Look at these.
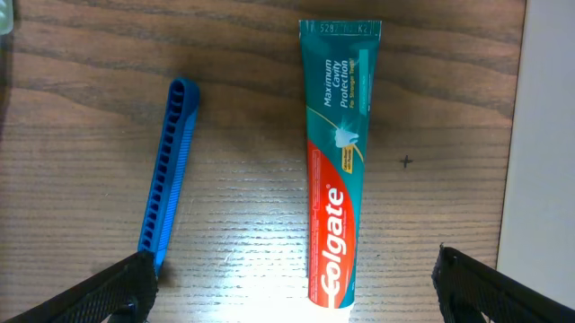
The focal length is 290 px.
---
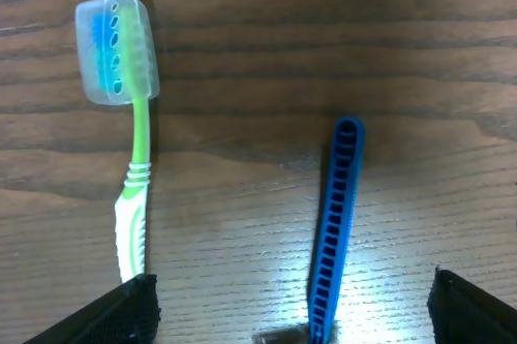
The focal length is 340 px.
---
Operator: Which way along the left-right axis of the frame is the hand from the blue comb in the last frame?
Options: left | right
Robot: left
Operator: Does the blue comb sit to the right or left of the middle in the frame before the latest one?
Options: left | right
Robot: left
